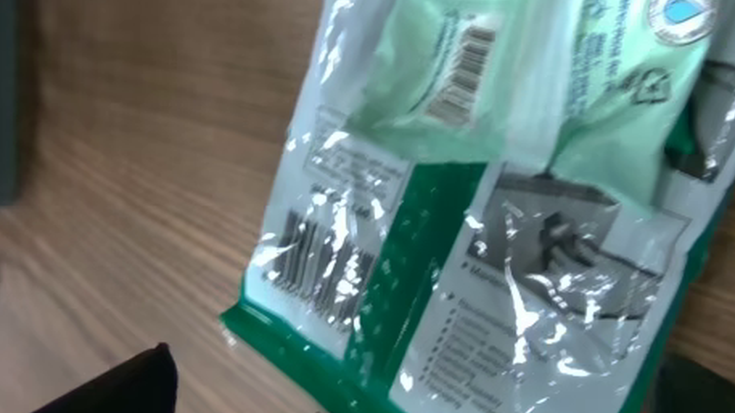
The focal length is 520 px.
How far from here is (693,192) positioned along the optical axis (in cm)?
10.7

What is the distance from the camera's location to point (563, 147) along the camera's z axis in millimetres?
115

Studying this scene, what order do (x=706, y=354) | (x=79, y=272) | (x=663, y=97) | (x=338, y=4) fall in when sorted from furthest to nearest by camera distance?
(x=79, y=272) > (x=338, y=4) > (x=706, y=354) > (x=663, y=97)

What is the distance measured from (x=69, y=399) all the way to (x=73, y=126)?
10.62 inches

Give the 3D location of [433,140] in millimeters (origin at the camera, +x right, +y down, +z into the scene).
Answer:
(16, -16, 124)

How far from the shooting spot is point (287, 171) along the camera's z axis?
0.179 meters

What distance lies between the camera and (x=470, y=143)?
12.1cm

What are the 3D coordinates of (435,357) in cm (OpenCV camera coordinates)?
(2.1, 4.6, 16.1)

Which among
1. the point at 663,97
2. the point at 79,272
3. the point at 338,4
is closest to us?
the point at 663,97

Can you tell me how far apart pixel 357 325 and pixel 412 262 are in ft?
0.103

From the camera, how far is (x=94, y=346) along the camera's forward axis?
0.330m

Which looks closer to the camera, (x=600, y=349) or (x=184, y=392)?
(x=600, y=349)

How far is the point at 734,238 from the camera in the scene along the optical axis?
0.385ft

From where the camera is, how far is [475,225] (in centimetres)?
14.9

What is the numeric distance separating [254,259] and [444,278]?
2.88 inches

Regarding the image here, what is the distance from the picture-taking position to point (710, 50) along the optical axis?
0.328ft

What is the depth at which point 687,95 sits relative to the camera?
96mm

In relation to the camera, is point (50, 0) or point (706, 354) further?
point (50, 0)

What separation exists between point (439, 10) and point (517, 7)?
2.1 centimetres

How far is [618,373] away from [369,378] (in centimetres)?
8.1

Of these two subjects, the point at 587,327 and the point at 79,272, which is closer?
the point at 587,327

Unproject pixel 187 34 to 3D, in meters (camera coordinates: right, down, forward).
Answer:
(-0.078, -0.076, 0.232)

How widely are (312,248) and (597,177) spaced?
96 millimetres
